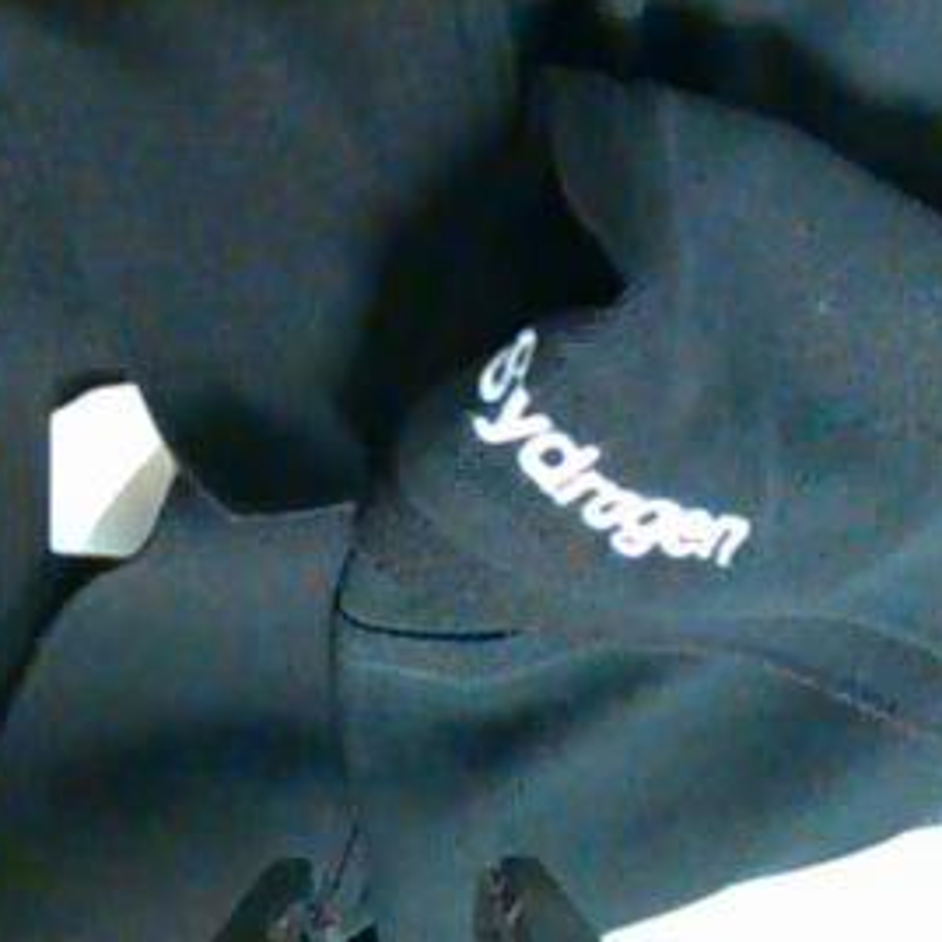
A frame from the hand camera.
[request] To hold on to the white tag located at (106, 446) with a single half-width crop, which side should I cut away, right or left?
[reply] right
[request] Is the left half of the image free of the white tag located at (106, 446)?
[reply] no
